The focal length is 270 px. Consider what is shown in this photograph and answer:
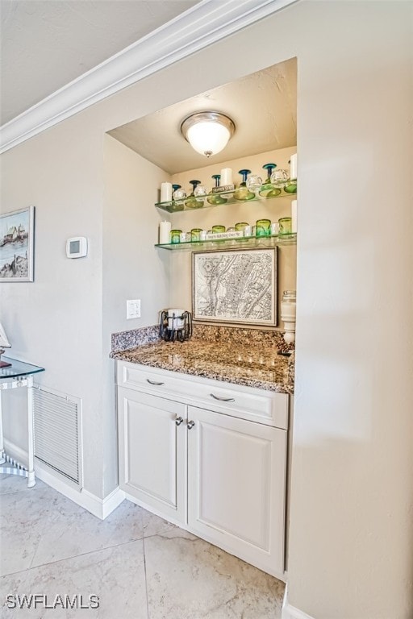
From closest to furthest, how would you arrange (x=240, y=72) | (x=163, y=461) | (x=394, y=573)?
(x=394, y=573) → (x=240, y=72) → (x=163, y=461)

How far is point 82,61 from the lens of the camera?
135 cm

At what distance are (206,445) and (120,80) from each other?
1.91 meters

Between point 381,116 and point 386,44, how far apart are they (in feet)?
0.71

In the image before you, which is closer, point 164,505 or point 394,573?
point 394,573

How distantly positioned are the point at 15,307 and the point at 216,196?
1653mm

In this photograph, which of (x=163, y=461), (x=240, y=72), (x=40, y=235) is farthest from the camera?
(x=40, y=235)

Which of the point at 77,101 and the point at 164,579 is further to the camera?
the point at 77,101

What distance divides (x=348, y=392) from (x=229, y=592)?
1.08 metres

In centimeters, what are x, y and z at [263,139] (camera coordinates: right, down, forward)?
(34, -101, 159)

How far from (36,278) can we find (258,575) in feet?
6.92

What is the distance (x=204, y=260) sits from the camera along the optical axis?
1931mm

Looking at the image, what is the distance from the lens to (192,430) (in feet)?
4.41

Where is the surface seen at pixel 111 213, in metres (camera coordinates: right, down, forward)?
(-0.55, -0.55, 1.57)

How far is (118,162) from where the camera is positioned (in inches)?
63.3

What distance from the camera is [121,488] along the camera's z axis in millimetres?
1654

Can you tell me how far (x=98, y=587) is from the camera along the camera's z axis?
3.96 ft

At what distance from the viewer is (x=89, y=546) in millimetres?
1410

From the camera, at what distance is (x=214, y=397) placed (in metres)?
1.27

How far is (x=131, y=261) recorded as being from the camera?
1.72m

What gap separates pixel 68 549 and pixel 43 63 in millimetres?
2481

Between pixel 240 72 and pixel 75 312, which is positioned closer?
pixel 240 72

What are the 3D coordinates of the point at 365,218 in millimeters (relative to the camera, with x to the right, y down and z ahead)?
(523, -301, 886)
